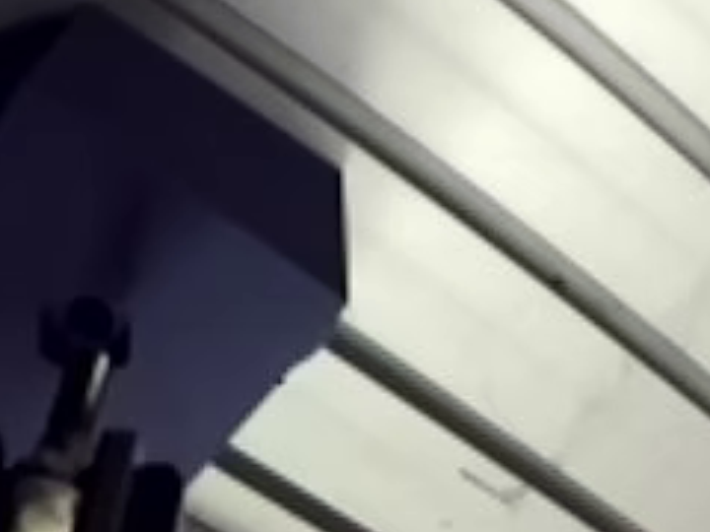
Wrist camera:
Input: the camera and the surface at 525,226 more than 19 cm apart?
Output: yes
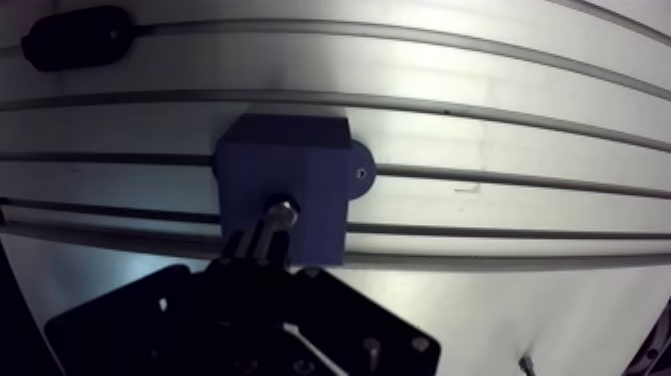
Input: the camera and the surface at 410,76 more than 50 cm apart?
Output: no
